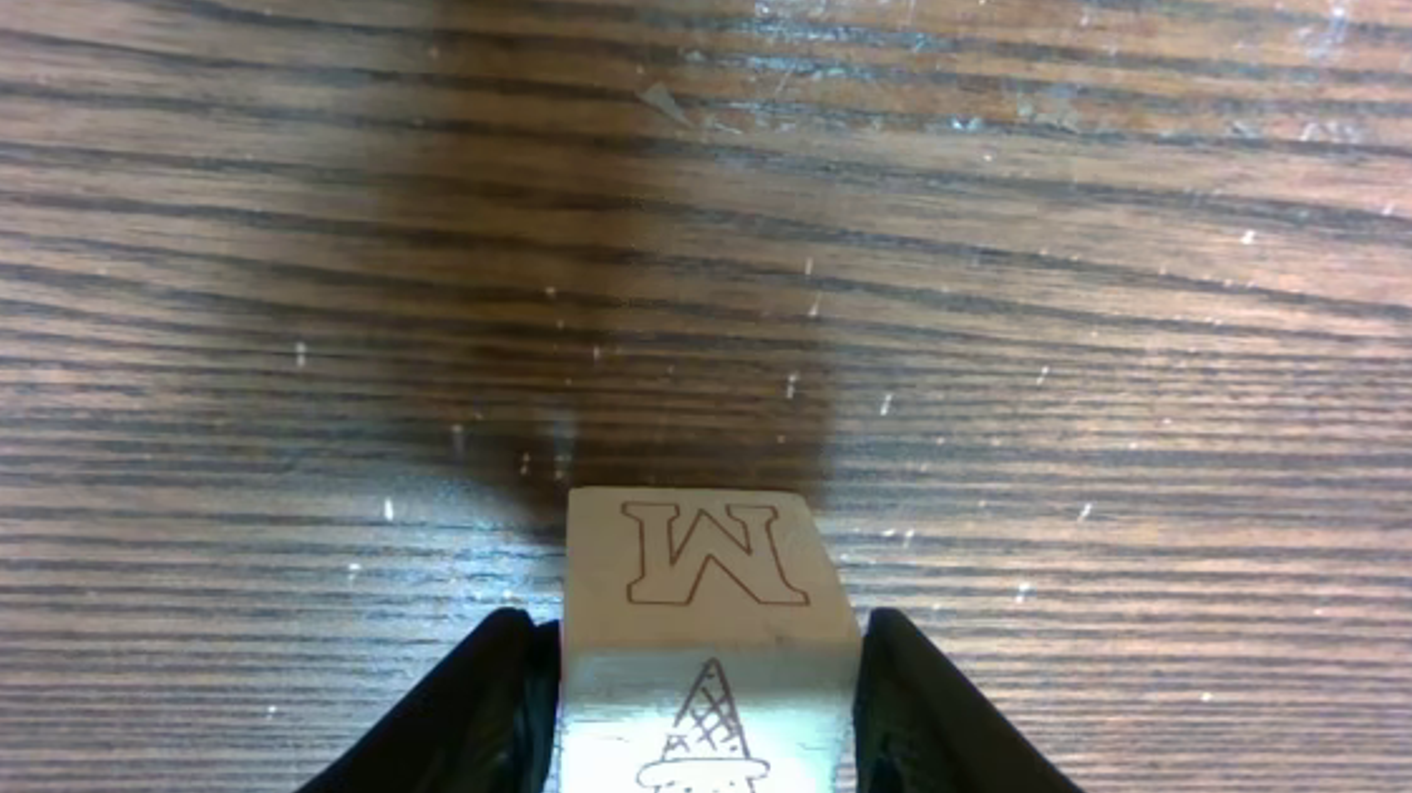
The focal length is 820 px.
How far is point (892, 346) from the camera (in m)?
0.103
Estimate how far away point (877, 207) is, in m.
0.096
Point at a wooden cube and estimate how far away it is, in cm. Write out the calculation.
Pixel: (711, 630)
Edges: (565, 653), (859, 653)
Size in the image = 859 - 565 = 294 px
Real size ≈ 3.0 cm
Distance = focal length · real size / size in the image = 820 · 3.0 / 294 = 8.4 cm
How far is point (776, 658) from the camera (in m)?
0.081
